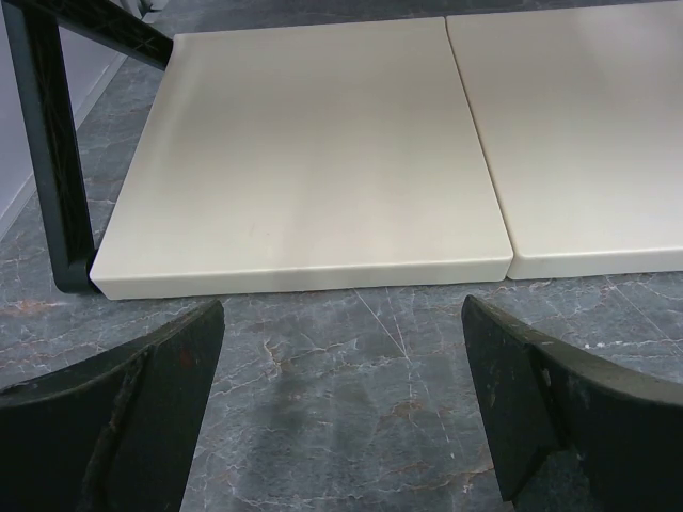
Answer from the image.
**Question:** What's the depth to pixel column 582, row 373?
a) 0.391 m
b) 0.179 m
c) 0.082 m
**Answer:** c

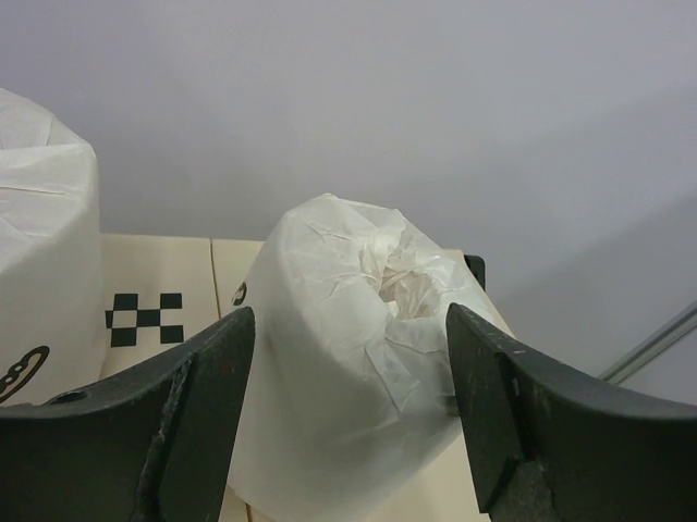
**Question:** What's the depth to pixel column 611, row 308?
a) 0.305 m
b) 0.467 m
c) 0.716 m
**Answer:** c

